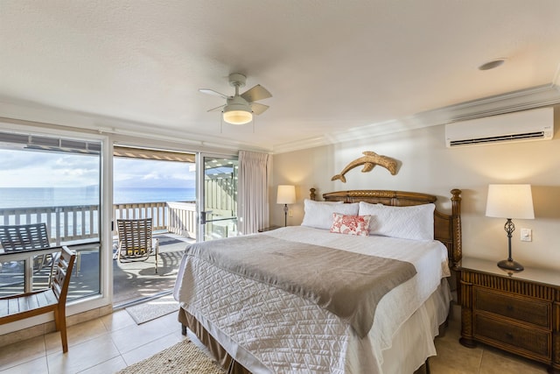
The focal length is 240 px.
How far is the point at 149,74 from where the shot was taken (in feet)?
6.28

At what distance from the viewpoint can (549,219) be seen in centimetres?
225

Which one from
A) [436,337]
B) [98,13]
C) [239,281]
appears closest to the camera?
[98,13]

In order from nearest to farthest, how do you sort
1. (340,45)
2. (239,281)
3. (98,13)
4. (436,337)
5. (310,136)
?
(98,13), (340,45), (239,281), (436,337), (310,136)

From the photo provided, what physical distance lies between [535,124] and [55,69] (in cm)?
401

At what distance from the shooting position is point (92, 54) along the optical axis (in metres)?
1.62

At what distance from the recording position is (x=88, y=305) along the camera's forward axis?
113 inches

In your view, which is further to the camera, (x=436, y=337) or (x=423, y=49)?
(x=436, y=337)

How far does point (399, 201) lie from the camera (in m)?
3.17

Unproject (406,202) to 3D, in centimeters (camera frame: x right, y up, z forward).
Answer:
(161, -20, 311)

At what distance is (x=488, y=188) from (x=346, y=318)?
85.5 inches

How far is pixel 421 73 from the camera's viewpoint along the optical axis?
193 centimetres

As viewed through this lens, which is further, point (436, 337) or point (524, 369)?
point (436, 337)

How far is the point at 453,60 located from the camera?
5.71 ft

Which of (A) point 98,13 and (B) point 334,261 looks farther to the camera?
(B) point 334,261

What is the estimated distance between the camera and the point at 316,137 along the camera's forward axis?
412cm

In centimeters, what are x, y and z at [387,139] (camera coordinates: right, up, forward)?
(148, 65, 337)

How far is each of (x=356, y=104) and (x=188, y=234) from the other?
19.3 ft

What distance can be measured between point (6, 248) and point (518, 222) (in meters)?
5.17

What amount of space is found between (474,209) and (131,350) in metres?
3.73

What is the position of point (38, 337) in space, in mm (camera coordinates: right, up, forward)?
(-2480, -1543, 2510)

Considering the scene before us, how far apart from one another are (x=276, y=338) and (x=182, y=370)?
1.05 metres

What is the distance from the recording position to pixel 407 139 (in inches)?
125
